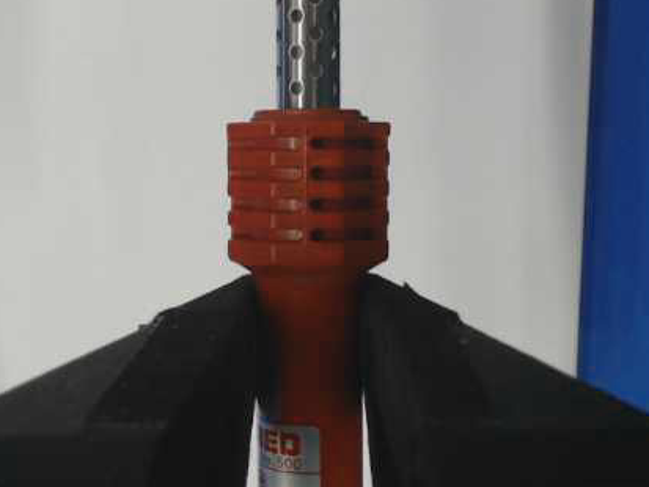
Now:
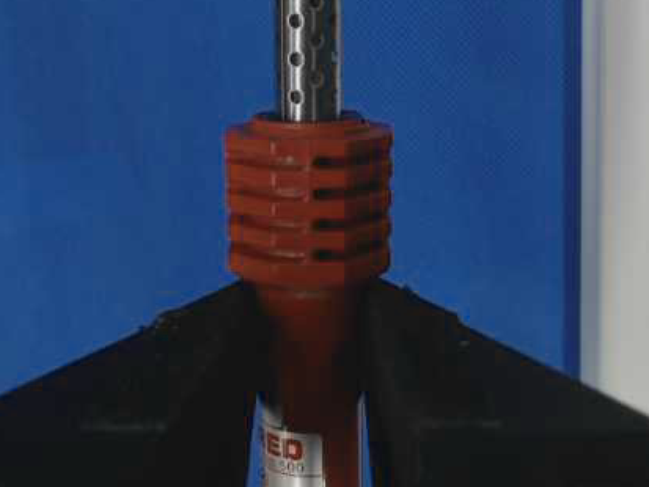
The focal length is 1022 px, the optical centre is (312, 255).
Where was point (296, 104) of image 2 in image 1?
moved
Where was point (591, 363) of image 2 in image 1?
out of view
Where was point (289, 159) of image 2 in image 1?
moved
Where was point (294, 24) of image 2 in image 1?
moved
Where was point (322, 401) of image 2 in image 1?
moved
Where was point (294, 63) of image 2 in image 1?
moved
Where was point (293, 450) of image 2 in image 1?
moved
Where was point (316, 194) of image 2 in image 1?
moved
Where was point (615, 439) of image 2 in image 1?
on the gripper
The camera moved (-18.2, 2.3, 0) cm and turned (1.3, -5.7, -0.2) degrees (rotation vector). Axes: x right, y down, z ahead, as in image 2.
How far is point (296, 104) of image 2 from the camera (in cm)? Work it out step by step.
Match in image 1: it moved, so can't triangulate
Estimated depth ≈ 15.1 cm
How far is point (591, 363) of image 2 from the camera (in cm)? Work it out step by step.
Match in image 1: out of view, so can't triangulate
Estimated depth ≈ 30.3 cm
